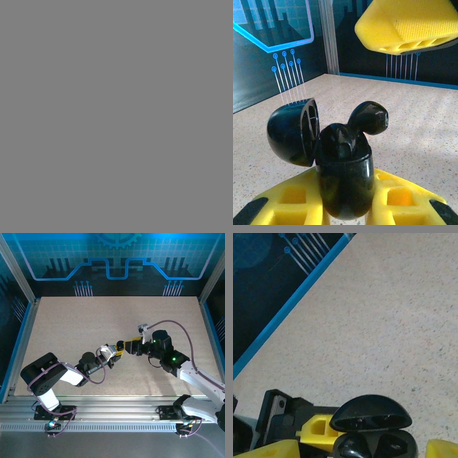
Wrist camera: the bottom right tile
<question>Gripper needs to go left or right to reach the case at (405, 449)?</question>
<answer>right</answer>
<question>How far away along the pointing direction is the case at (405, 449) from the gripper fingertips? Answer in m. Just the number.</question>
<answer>0.032</answer>
